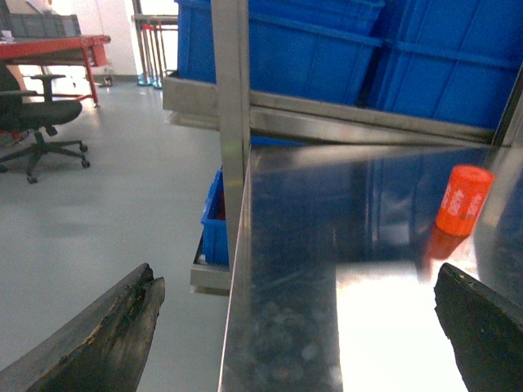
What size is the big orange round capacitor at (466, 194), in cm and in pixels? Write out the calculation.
Actual span: about 9.2 cm
Opposite edges: (453, 234), (475, 167)
Apparent span = sqrt((475 - 453)^2 + (234 - 167)^2) = 71 px
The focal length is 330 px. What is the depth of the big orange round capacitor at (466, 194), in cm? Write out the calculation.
Distance = focal length * actual span / apparent span = 330 * 9.2 / 71 = 42.8 cm
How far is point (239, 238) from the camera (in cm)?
43.1
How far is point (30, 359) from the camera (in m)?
0.063
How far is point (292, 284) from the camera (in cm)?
36.0
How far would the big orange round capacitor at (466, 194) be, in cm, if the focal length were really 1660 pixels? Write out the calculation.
Distance = focal length * actual span / apparent span = 1660 * 9.2 / 71 = 215.1 cm
